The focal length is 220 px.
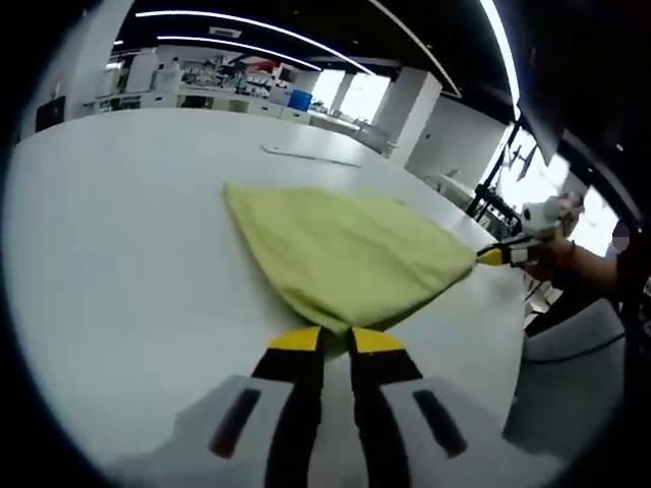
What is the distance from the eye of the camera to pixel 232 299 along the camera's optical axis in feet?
0.438

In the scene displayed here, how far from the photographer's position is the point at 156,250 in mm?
130

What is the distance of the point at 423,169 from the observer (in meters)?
4.812

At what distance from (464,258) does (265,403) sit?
0.358 m

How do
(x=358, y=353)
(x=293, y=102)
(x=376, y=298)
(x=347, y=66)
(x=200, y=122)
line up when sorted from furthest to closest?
(x=347, y=66), (x=293, y=102), (x=200, y=122), (x=376, y=298), (x=358, y=353)

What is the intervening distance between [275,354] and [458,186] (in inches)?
98.62

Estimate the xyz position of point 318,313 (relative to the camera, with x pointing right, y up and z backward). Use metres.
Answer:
(-0.010, -0.050, -0.139)

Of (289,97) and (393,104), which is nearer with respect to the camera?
(289,97)

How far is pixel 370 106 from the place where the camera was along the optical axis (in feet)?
16.343

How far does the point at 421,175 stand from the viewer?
16.008ft

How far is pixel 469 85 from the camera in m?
2.915

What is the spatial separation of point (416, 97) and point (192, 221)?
462.5 centimetres

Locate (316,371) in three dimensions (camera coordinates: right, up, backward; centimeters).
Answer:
(-0.7, -5.3, -7.4)

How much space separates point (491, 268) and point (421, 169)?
516.0 centimetres

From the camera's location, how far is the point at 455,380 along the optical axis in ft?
0.441

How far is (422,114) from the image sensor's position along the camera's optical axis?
12.310ft

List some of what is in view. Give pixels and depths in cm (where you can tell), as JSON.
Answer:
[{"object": "yellow garment", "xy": [346, 259], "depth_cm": 20.5}, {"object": "white round table", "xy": [122, 254]}]

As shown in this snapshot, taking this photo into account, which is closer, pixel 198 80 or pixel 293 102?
pixel 293 102
